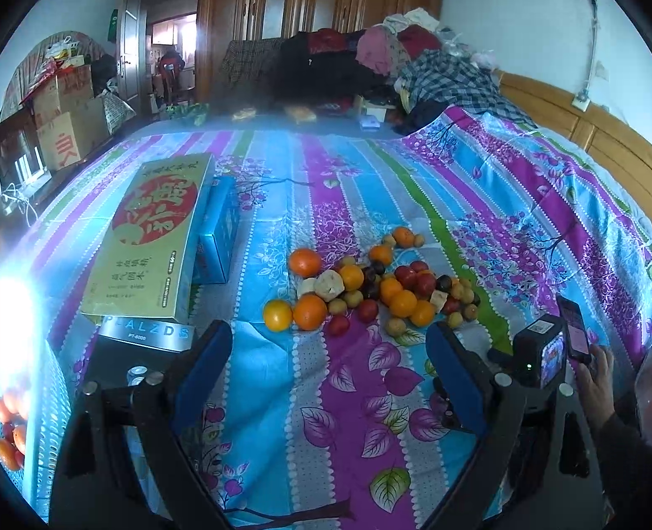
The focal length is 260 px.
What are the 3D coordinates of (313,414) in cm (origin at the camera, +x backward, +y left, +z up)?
(-22.4, 1.2, -14.8)

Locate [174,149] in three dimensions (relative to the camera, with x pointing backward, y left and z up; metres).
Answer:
(-0.662, 0.490, 0.368)

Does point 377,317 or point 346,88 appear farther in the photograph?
point 346,88

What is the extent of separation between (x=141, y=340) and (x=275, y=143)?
0.721 metres

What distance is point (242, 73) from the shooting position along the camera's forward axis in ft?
4.482

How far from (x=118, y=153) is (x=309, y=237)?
834 millimetres

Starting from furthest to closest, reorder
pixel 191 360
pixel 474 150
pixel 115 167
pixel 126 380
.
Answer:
pixel 474 150, pixel 115 167, pixel 126 380, pixel 191 360

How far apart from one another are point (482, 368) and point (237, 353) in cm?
24.9

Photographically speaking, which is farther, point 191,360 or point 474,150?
point 474,150

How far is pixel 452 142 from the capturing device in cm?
78.6

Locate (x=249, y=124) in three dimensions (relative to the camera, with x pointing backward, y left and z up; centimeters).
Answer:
(-88.5, 30.7, 55.9)

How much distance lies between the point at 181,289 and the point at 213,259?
0.317 ft

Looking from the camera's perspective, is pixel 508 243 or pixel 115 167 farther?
pixel 115 167

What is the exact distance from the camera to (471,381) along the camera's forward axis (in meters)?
0.069

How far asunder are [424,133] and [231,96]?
137.9 centimetres

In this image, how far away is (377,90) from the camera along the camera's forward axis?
4.095 ft

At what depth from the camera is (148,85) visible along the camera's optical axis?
5.505ft

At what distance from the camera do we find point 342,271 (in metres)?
0.326

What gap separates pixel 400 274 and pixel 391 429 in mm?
213

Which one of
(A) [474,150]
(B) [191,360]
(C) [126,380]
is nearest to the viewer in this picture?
(B) [191,360]

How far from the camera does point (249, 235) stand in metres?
0.412

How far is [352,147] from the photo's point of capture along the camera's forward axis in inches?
31.38

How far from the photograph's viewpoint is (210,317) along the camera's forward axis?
0.284 metres
